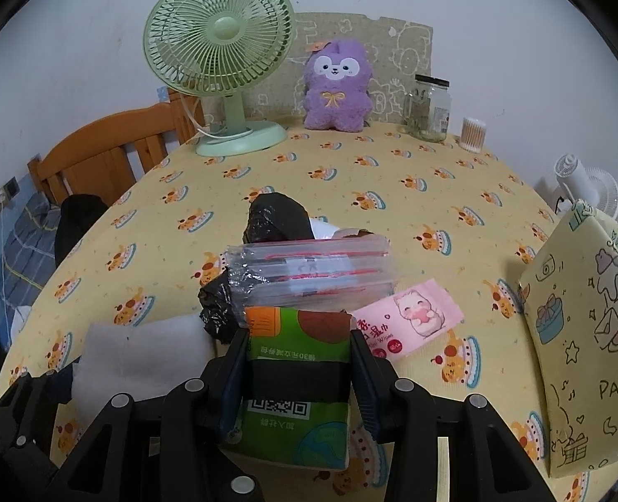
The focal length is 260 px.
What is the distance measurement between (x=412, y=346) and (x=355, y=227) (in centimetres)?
12.4

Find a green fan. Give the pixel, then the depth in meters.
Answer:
(222,69), 0.271 meters

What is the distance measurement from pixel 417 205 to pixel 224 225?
20.1 cm

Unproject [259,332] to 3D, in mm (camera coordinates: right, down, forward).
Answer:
(-22, 35, 107)

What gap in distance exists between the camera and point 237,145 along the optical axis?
390 millimetres

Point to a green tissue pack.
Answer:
(301, 401)

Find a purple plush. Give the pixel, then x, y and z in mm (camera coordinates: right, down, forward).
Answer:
[336, 90], at (55, -310, 420)

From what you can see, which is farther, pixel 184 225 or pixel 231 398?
pixel 184 225

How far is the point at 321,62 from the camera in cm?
41.4

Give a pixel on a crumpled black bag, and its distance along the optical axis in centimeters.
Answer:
[276,222], 16.1 centimeters

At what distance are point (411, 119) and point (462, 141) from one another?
128mm

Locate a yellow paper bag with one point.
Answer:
(583, 339)

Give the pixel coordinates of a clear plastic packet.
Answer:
(313, 272)

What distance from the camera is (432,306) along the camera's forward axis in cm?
14.9

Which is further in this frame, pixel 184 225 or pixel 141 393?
pixel 184 225

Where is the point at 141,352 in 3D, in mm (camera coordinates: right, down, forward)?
(-90, 53, 108)

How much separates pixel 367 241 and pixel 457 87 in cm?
58.0

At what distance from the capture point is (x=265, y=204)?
0.542ft

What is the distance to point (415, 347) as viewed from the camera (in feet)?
0.428

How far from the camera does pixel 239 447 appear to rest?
2.90 inches

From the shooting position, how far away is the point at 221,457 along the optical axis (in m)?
0.062

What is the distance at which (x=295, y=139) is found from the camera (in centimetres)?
43.3

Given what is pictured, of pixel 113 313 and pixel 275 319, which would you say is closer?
pixel 275 319
